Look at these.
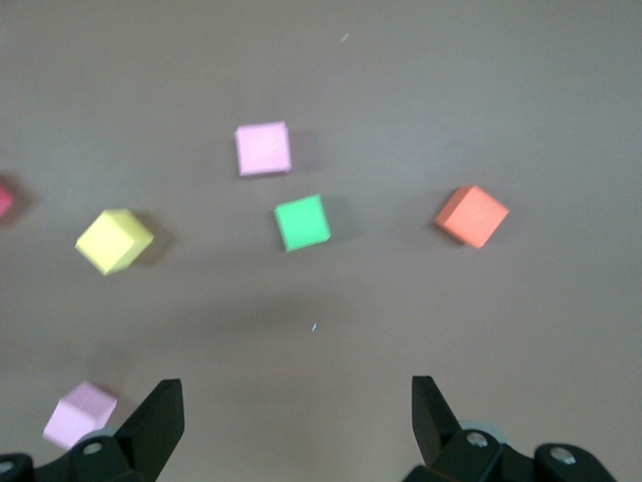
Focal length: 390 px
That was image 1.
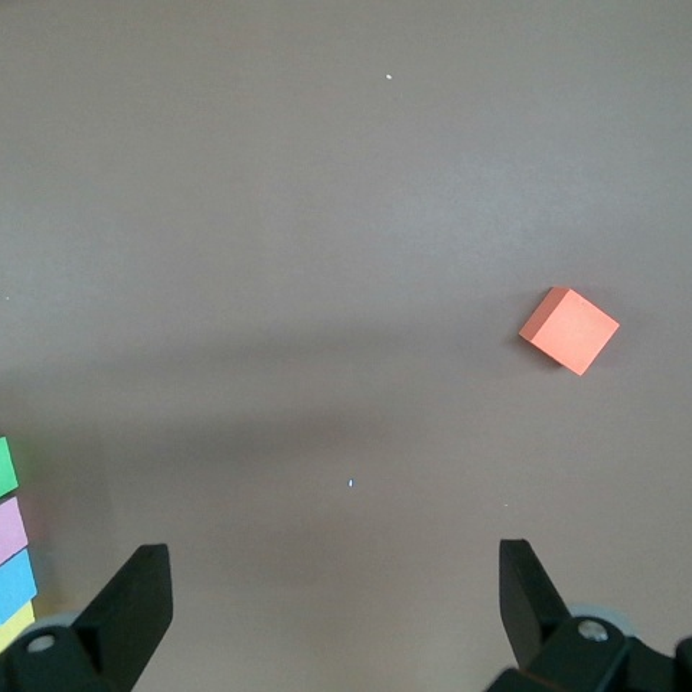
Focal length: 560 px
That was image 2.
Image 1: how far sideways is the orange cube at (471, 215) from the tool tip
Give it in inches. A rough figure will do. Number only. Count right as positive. +8
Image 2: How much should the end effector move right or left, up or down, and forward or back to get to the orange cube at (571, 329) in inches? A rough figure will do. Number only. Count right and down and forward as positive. [+8, -1, +15]
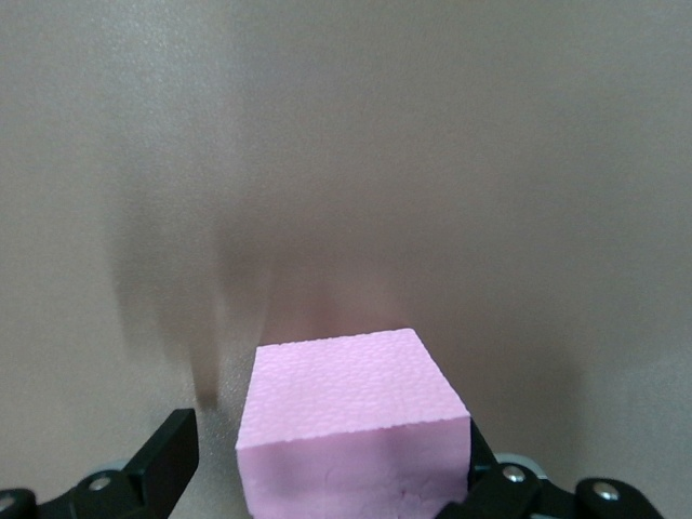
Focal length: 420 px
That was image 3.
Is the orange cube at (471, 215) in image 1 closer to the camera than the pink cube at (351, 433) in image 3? No.
